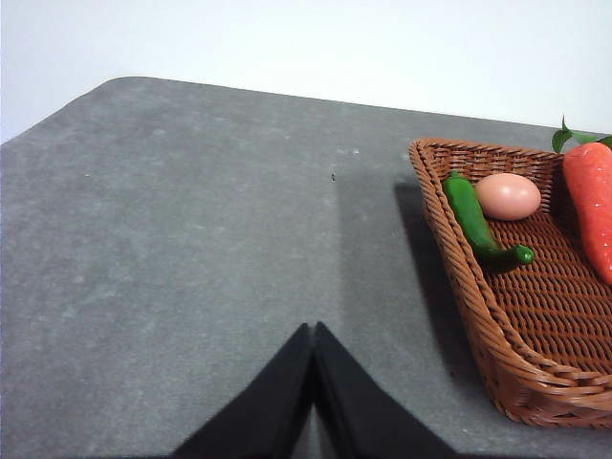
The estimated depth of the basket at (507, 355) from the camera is 8.0 inches.
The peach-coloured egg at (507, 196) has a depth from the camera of 15.3 inches.
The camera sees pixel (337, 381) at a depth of 3.4 inches.
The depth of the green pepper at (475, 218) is 14.0 inches.
